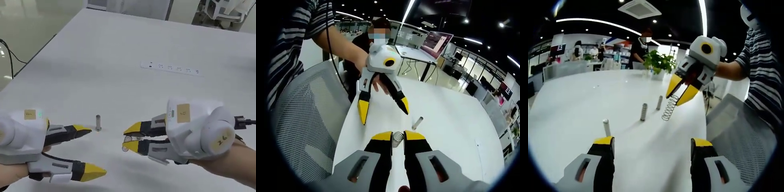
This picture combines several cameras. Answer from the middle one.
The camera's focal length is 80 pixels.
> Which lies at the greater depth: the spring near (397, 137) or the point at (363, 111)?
The point at (363, 111)
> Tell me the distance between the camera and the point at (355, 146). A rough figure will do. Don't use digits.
Seventeen centimetres
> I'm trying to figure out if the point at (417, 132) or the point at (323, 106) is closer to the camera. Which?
The point at (323, 106)
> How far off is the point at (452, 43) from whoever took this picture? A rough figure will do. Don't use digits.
Three hundred ninety-nine centimetres
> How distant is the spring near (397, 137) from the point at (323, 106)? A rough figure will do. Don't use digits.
Twenty centimetres
